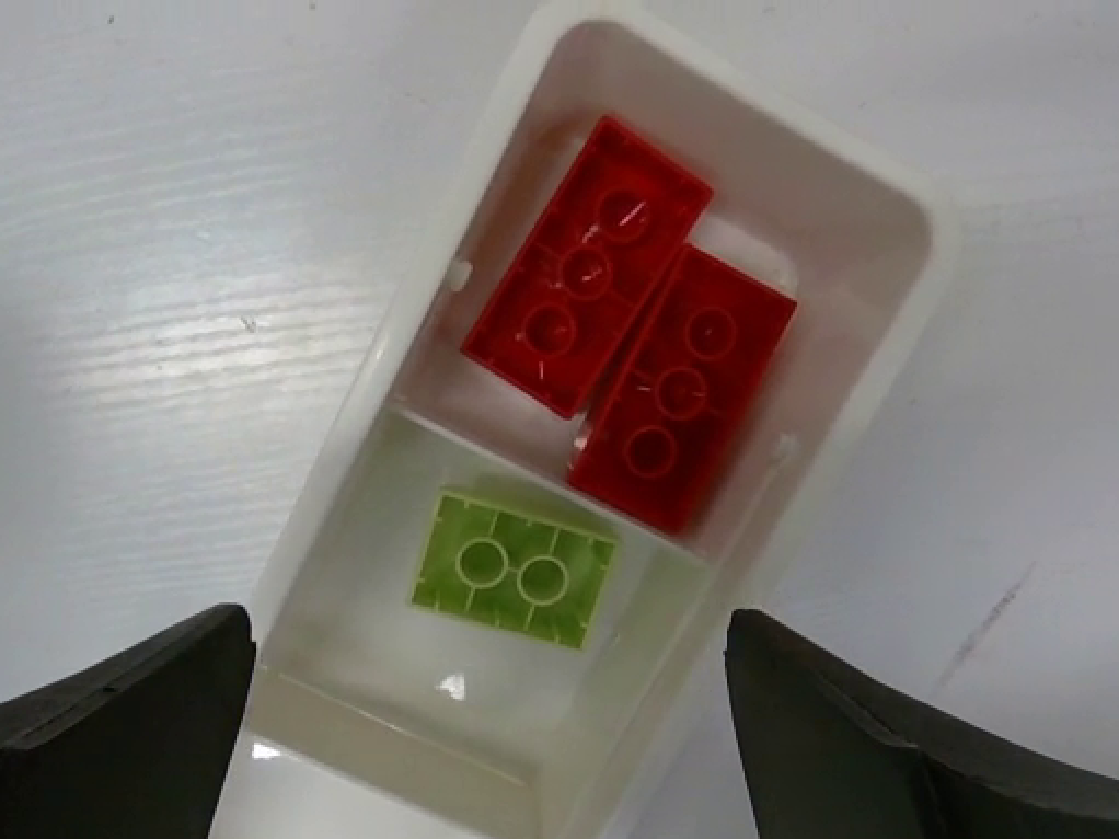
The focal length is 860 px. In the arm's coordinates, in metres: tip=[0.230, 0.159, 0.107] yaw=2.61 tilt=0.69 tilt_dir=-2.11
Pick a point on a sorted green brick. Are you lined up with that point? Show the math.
Sorted green brick: at (502, 568)
Where the gripper would land, going straight down: (495, 545)
Gap right in the image ~ 0.001 m
Gap up in the image ~ -0.006 m
Image right, in the arm's axes = (cos(yaw), sin(yaw)) = (cos(2.61), sin(2.61)) = (-0.862, 0.507)
Image up, in the arm's axes = (-sin(yaw), cos(yaw)) = (-0.507, -0.862)
Move = gap right * image right + gap up * image up = 0.001 * (-0.862, 0.507) + (-0.006) * (-0.507, -0.862) = (0.002, 0.006) m
Goal = tip + move = (0.230, 0.159) + (0.002, 0.006) = (0.232, 0.165) m
Distance to move = sqrt(0.002**2 + 0.006**2) = 0.006 m
Lined up (within 0.02 m)? 0.006 < 0.02, so yes
